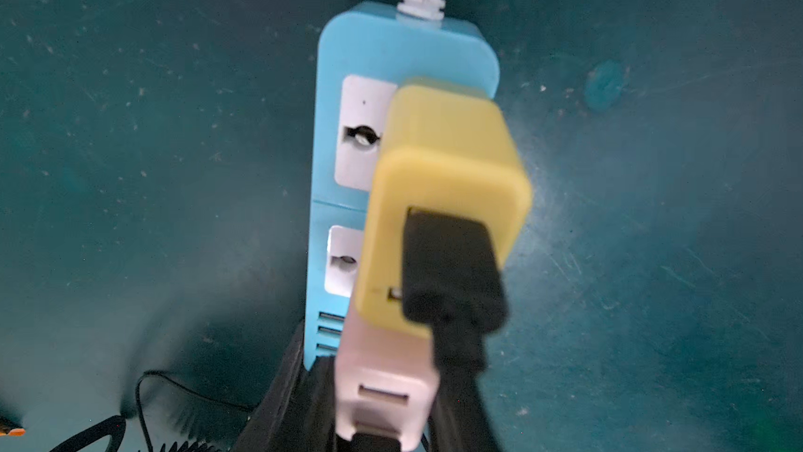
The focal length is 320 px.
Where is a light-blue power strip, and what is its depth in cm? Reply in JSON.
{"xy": [376, 43], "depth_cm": 8.3}
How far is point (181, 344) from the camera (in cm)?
22.7
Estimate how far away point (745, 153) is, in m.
0.115
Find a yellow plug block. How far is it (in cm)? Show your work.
Location: (448, 169)
Opposite edges: (370, 197), (520, 228)
Apparent span = √((520 - 370)² + (228 - 197)²) = 153 px
Physical span ≈ 3.0 cm
Depth = focal length × physical span / apparent span = 320 × 3.0 / 153 = 6.3 cm
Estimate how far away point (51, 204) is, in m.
0.175
